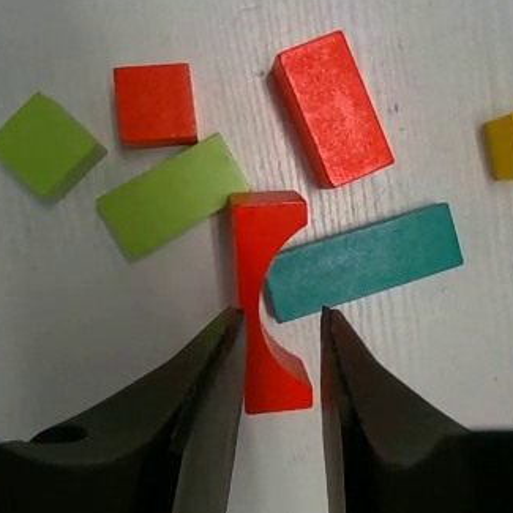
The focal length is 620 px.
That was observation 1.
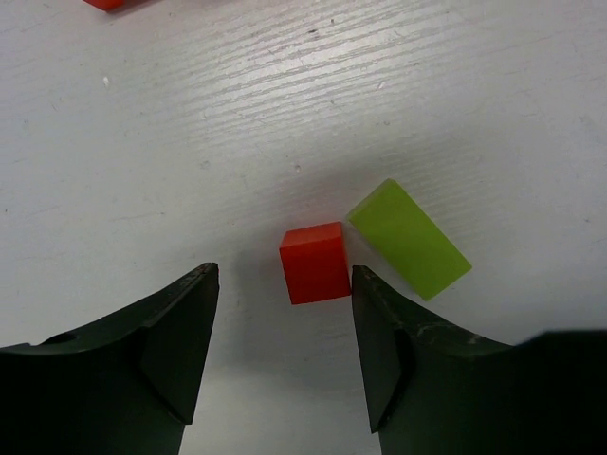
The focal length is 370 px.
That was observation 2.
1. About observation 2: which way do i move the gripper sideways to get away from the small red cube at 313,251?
Left
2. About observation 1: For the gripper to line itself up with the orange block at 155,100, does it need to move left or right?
Left
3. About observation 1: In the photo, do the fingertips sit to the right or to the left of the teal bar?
Left
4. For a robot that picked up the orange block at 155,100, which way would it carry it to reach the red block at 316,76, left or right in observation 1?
Right
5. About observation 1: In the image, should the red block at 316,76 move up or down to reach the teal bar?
Down
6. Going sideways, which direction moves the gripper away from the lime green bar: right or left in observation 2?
Left
